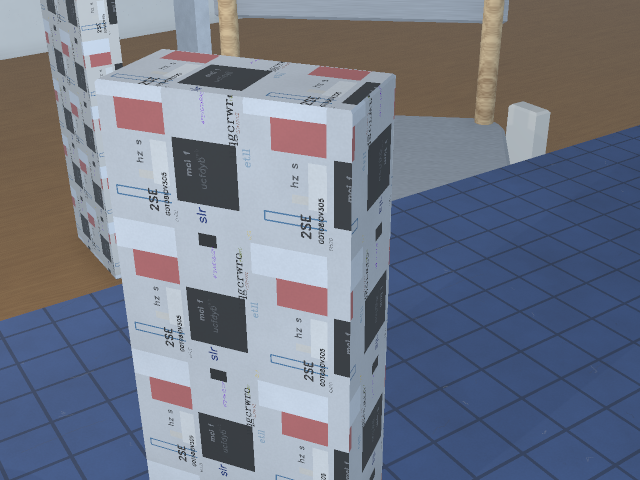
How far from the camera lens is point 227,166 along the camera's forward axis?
0.26m

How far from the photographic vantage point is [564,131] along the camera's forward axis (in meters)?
2.50

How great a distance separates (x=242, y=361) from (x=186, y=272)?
0.123 ft

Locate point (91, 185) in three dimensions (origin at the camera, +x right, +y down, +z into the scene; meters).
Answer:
(-0.468, -0.112, 1.705)

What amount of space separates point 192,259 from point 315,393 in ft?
0.20

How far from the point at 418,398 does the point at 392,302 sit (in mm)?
90

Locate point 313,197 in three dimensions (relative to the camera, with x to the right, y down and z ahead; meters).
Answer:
(-0.002, -0.013, 0.250)

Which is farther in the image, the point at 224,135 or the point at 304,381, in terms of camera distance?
the point at 304,381

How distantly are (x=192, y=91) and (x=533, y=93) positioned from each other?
8.927ft

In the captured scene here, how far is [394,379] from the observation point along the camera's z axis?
1.411 feet

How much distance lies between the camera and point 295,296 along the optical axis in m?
0.27

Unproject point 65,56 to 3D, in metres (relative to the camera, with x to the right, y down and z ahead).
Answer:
(-0.495, -0.357, 1.617)

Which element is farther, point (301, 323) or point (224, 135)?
point (301, 323)

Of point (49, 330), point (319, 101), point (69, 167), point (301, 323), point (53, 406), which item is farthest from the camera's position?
point (69, 167)

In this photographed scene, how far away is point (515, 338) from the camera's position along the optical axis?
462 millimetres

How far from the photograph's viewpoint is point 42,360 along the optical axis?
17.61 inches

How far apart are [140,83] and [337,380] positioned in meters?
0.12

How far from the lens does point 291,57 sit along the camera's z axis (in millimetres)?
3246

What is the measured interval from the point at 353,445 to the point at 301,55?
10.110 ft

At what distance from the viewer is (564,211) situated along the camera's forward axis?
60.3 cm

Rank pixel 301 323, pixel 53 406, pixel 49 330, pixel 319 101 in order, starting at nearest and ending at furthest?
pixel 319 101
pixel 301 323
pixel 53 406
pixel 49 330

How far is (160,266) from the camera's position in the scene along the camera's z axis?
0.29 metres
